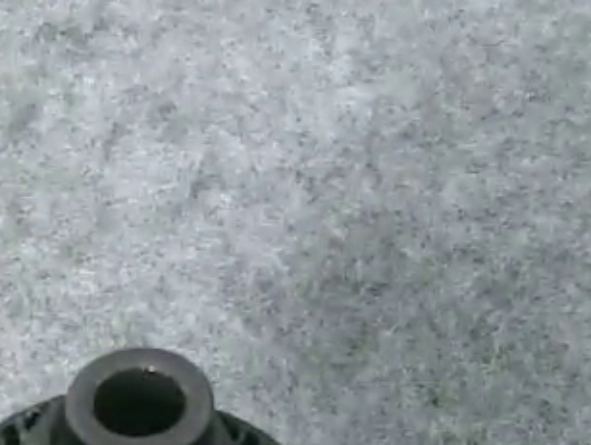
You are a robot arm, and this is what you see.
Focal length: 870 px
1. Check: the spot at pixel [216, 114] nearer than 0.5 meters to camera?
yes
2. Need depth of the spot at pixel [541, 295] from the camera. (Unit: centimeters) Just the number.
22.0
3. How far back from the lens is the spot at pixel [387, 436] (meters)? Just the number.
0.210
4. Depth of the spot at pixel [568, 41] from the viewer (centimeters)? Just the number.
24.5
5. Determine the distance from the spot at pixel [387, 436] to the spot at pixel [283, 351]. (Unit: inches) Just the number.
1.2
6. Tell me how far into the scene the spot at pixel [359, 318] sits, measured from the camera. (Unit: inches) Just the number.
8.7
